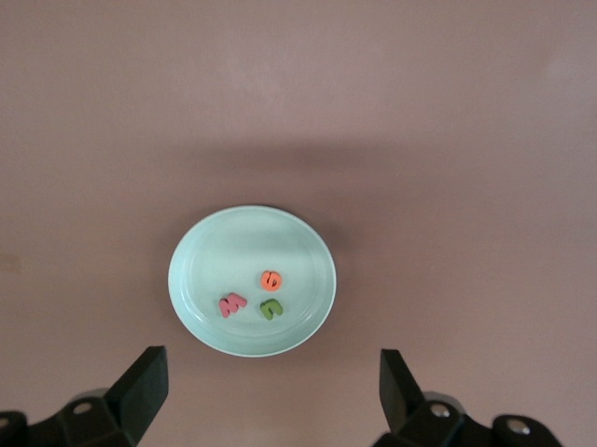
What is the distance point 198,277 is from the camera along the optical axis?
17.51 inches

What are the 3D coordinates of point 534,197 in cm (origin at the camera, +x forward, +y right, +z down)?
(43.6, 28.5, -3.3)

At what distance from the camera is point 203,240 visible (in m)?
0.427

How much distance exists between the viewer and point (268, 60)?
380 millimetres

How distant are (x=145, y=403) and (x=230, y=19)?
0.366 meters

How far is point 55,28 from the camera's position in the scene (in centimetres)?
36.4

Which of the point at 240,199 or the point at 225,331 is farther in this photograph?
the point at 225,331

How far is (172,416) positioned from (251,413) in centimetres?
11.3

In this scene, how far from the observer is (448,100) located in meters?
0.399

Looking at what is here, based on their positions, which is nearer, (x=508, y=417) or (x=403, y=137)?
(x=508, y=417)

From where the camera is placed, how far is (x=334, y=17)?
0.371 meters

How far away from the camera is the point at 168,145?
40.3 centimetres

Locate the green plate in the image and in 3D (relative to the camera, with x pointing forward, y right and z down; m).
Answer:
(234,252), at (0.438, -0.080, 0.034)

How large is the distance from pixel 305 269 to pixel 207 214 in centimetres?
13.6

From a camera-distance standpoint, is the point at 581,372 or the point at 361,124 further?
the point at 581,372

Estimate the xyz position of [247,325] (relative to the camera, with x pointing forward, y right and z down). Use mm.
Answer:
(467, -69, 130)

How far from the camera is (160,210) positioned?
1.392ft

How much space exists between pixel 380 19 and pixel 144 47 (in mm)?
247
